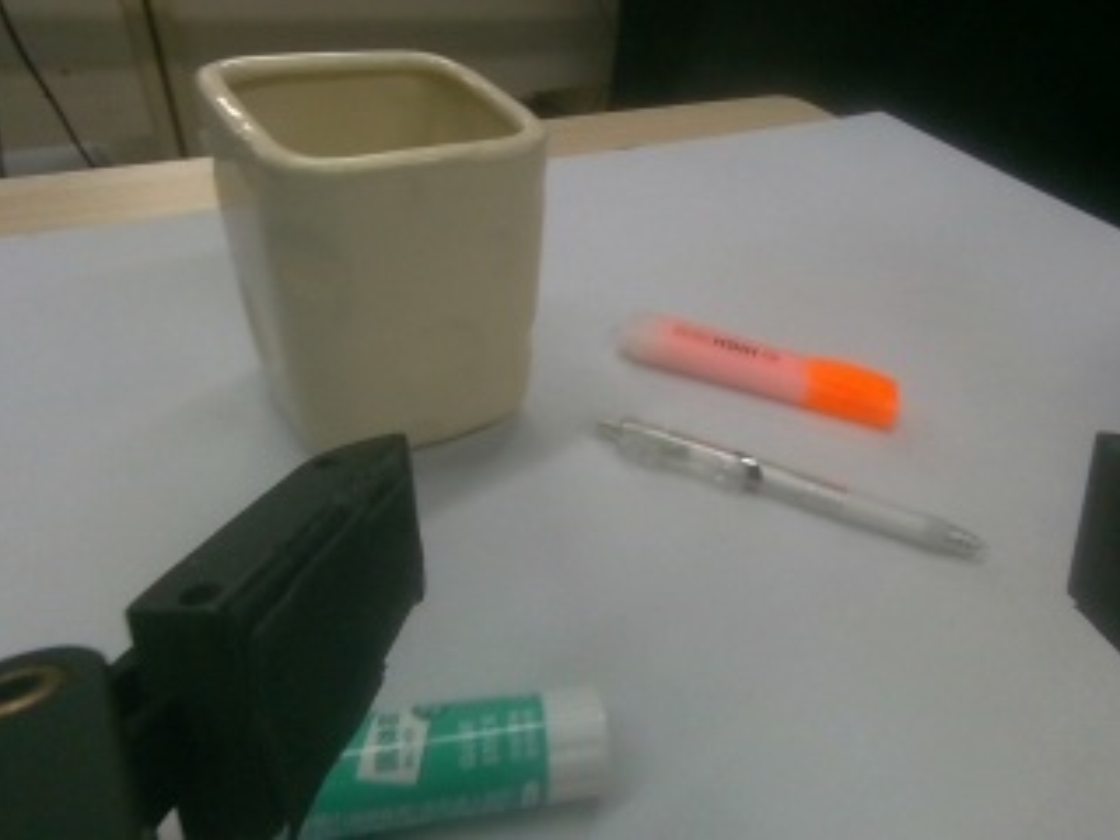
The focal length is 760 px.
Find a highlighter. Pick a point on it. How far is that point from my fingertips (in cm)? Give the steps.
Where the fingertips would meet: pixel (739, 464), depth ≈ 11.2 cm
Highlighter: pixel (831, 386), depth ≈ 31.4 cm
Forward = object depth - fingertip depth = 31.4 - 11.2 = 20.2 cm
Right of the fingertips ≈ 5.8 cm
Down from the fingertips ≈ -2.0 cm
Total distance = sqrt(forward^2 + right^2 + down^2) = sqrt(20.2^2 + 5.8^2 + (-2.0)^2) = 21.1 cm
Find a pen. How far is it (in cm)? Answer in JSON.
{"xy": [649, 446], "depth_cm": 27.6}
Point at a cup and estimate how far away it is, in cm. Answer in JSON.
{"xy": [330, 117], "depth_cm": 24.3}
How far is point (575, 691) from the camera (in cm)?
18.4
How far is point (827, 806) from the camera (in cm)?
19.6
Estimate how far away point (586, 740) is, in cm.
17.4
